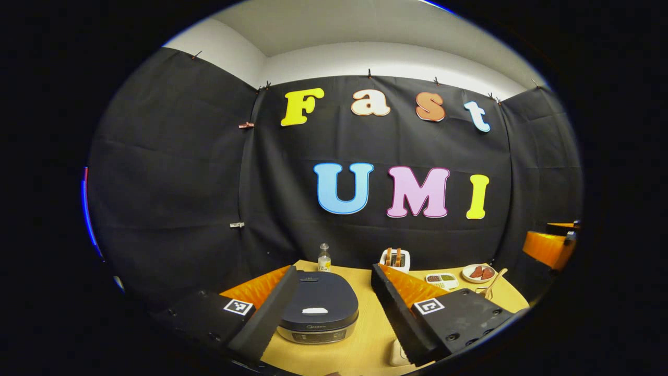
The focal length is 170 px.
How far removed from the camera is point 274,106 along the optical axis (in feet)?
3.38

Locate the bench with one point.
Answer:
(365,334)

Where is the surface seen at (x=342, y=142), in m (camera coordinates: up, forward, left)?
(0.319, 0.932, -0.022)

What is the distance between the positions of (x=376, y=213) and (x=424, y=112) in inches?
29.75

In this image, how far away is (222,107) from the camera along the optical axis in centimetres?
73.4

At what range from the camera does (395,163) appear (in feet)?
2.85

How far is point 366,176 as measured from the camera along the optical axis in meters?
0.90

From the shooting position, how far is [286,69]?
1.08m

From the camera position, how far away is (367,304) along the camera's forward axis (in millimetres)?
496

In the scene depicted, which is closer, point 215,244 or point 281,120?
point 215,244

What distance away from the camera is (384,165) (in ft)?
2.89

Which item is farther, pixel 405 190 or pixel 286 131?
pixel 286 131

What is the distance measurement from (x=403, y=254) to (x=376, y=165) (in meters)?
0.54

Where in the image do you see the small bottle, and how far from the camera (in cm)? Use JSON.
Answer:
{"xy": [324, 258], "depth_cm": 75.0}

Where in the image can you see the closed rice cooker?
(318, 310)

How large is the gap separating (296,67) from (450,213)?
1.74 m

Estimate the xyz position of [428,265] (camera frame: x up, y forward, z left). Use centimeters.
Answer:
(-49.9, 81.2, -53.8)

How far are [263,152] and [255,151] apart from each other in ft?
0.24

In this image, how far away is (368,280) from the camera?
0.69 m

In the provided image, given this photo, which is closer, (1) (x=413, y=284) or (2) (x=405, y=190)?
(1) (x=413, y=284)
